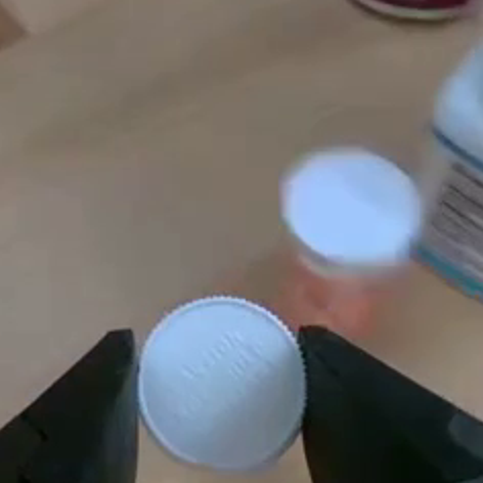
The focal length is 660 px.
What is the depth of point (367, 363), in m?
0.090
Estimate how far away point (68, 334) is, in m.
0.187
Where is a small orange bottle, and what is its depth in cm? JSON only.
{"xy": [355, 211], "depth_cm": 12.9}
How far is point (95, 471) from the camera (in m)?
0.067
